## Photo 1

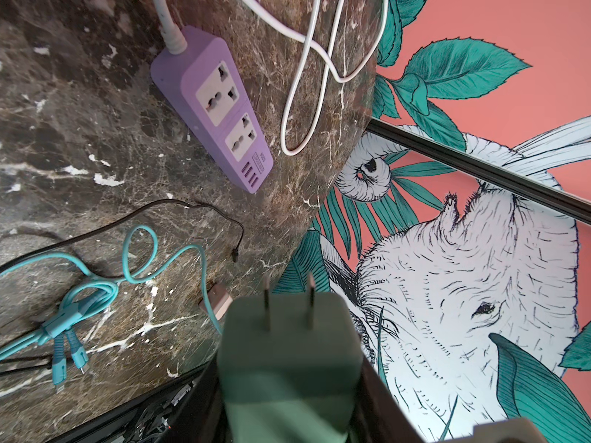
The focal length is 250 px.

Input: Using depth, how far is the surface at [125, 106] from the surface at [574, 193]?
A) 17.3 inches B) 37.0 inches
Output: B) 37.0 inches
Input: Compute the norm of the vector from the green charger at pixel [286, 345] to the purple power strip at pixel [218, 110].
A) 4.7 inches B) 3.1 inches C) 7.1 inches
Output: C) 7.1 inches
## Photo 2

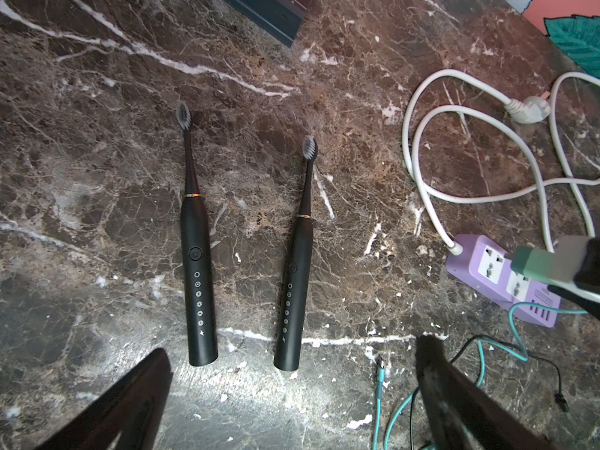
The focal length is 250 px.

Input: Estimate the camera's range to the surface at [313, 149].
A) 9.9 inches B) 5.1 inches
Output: A) 9.9 inches
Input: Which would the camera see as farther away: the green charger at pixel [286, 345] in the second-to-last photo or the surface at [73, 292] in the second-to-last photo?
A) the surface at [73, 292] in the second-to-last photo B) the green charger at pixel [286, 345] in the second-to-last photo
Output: A) the surface at [73, 292] in the second-to-last photo
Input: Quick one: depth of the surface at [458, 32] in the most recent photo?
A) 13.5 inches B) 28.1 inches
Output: A) 13.5 inches
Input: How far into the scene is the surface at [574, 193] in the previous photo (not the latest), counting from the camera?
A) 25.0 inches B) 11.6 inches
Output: A) 25.0 inches
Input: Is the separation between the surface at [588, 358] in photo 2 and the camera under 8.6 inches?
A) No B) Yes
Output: A) No
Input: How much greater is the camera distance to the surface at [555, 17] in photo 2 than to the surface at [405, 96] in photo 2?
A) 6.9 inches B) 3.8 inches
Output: B) 3.8 inches
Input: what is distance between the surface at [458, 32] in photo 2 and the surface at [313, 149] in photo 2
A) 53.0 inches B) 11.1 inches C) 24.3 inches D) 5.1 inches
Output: B) 11.1 inches
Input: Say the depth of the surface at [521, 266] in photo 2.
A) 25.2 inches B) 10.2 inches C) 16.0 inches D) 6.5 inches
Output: B) 10.2 inches
